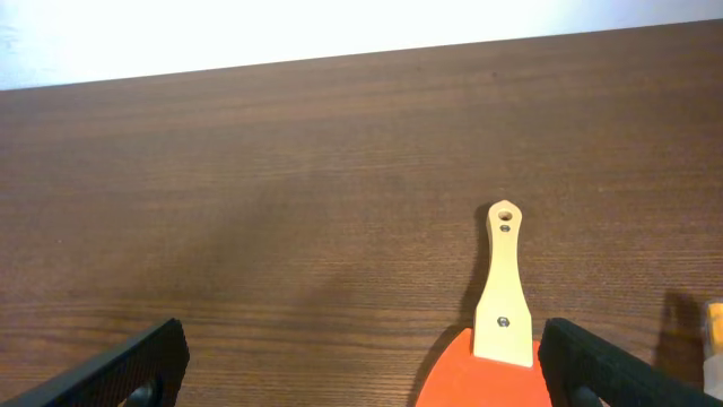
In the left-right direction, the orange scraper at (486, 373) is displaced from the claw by 7.6 cm to the right.
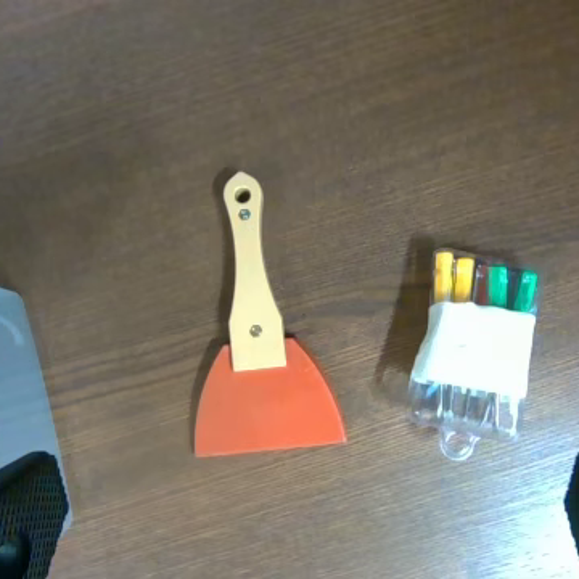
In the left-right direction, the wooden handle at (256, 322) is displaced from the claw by 3.4 cm to the left.
